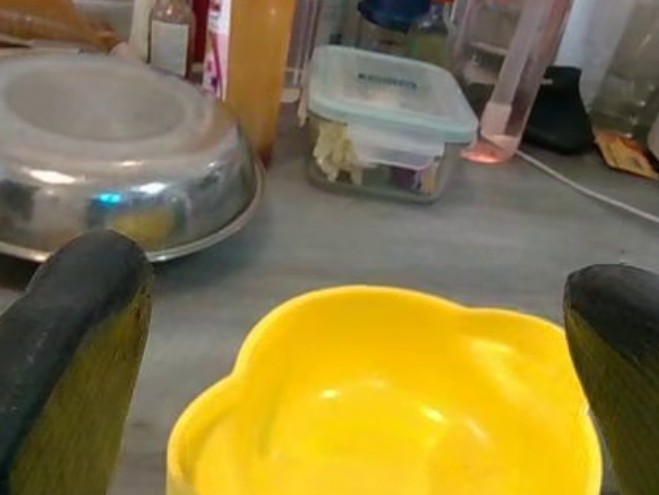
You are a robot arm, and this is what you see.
I want the one farther from the camera, point (100, 372) or point (81, 48). That would be point (81, 48).
Given 7 in, is point (378, 209) nearer the camera than that? No.
What's the distance from my viewpoint to point (286, 209), in inches? Depth: 15.3 in.
Looking at this photo, what's the depth of point (359, 212), in inches? About 15.8 in from the camera.
Is point (416, 43) farther from the camera than point (248, 494)? Yes.
Any idea how far point (378, 209) is from point (81, 48), in inches? Estimated: 8.7 in.
